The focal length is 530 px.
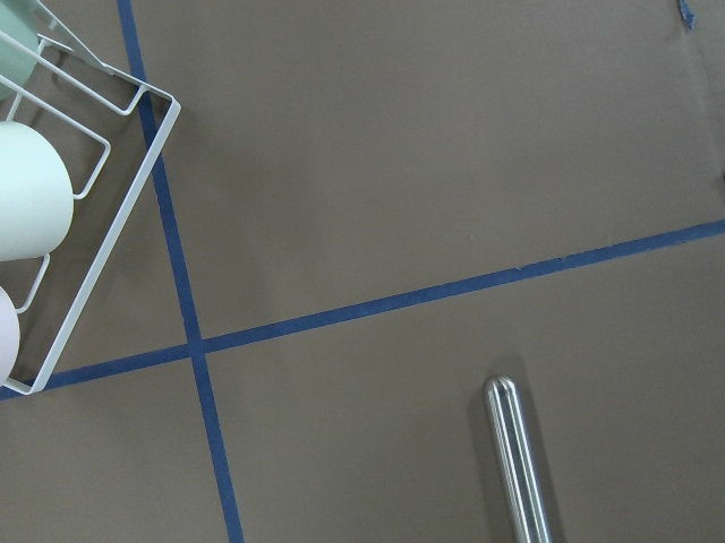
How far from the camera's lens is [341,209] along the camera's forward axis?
0.38m

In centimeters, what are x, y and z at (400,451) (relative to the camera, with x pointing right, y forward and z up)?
(2.6, 36.5, -12.3)

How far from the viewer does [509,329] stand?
1.221ft

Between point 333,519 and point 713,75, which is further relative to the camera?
point 713,75

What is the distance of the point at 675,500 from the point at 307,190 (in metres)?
0.34

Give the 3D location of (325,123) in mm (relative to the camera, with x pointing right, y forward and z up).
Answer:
(-27, 379, 109)

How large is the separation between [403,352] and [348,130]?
6.43 inches

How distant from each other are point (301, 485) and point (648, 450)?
0.798ft

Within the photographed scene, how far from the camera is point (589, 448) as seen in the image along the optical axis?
368 mm

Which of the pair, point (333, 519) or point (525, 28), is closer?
point (333, 519)

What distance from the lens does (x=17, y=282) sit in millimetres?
367

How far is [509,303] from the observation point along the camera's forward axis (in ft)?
1.22

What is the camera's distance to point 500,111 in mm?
381

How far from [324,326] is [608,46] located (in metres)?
0.29

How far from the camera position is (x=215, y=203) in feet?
1.23

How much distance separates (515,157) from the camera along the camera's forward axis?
0.38 meters

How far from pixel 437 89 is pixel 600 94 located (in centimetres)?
11.9

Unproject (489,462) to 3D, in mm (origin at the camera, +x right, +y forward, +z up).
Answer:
(88, 366, -130)

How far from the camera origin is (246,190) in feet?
1.23

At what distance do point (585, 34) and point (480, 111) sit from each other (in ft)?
0.32
